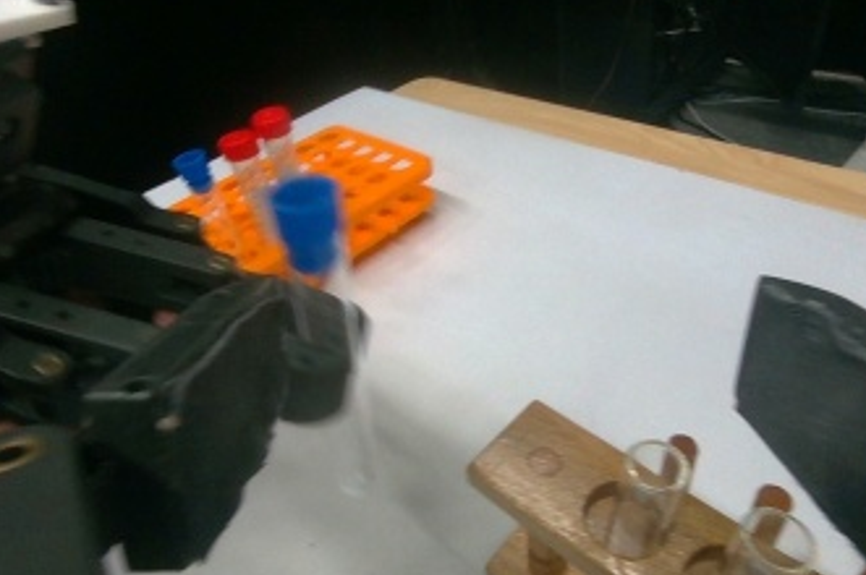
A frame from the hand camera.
Q1. closest to cam between the blue cap at x=307, y=194 and the orange rack at x=380, y=171?
A1. blue cap

Q2. Width of the blue cap at x=307, y=194 please. I need it in centimeters. Leave out the unit.
A2. 1.4

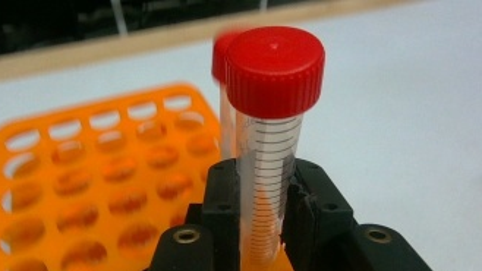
Q3. Width of the red cap at x=274, y=54 please. I need it in centimeters. Leave out the unit.
A3. 1.7

